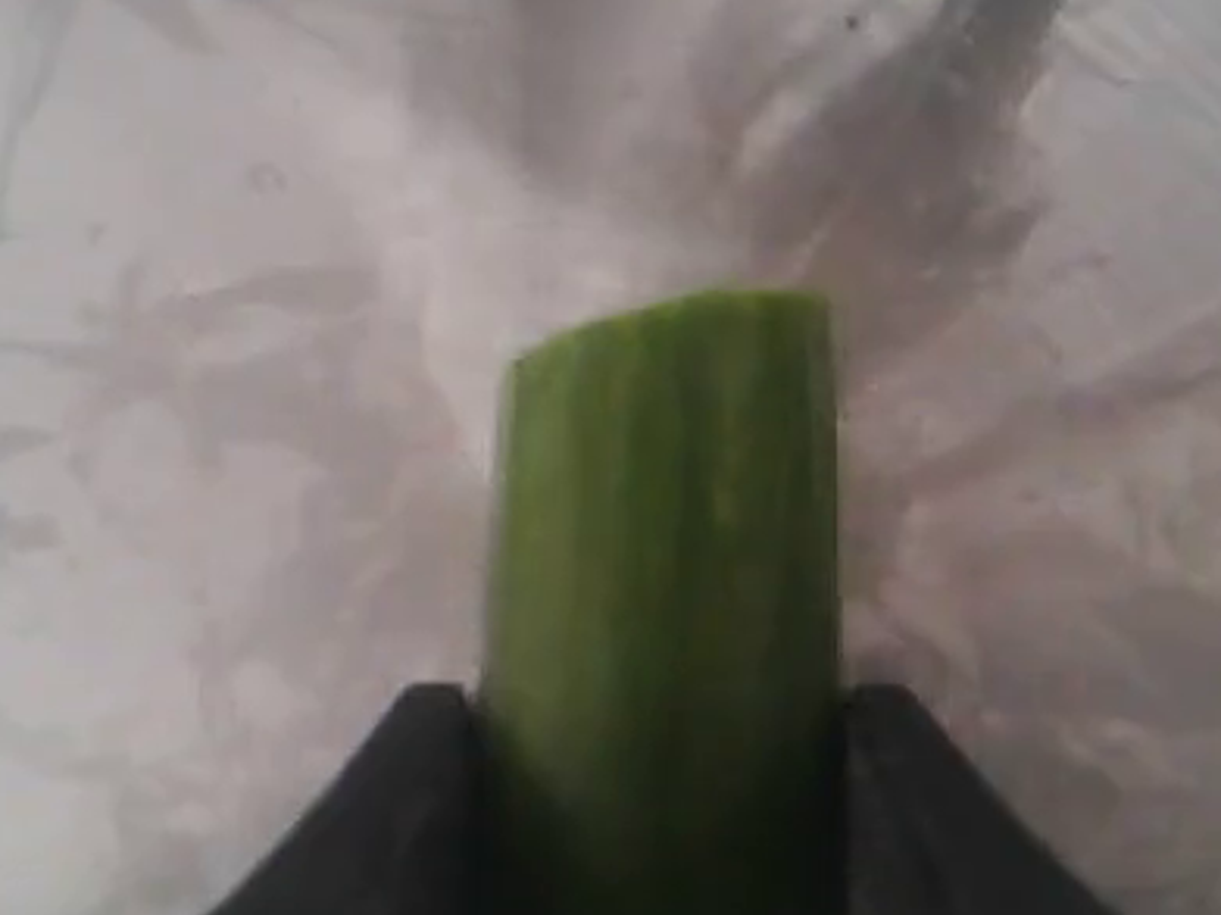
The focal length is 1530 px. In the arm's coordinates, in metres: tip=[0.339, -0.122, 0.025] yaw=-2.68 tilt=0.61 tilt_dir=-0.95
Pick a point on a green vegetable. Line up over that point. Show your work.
Green vegetable: pixel (660, 654)
Spot straight below the gripper: (675, 795)
Gap right in the image ≈ 0.003 m
Gap up in the image ≈ 0.010 m
Image right, in the arm's axes = (cos(yaw), sin(yaw)) = (cos(-2.68), sin(-2.68)) = (-0.895, -0.445)
Image up, in the arm's axes = (-sin(yaw), cos(yaw)) = (0.445, -0.895)
Move = gap right × image right + gap up × image up = 0.003 × (-0.895, -0.445) + 0.010 × (0.445, -0.895) = (0.002, -0.010) m
New position = tip + move = (0.339, -0.122) + (0.002, -0.010) = (0.341, -0.132) m
Distance to move = √(0.002² + (-0.010)²) = 0.010 m
Lined up to begin with (within 0.02 m)? 0.010 < 0.02, so yes
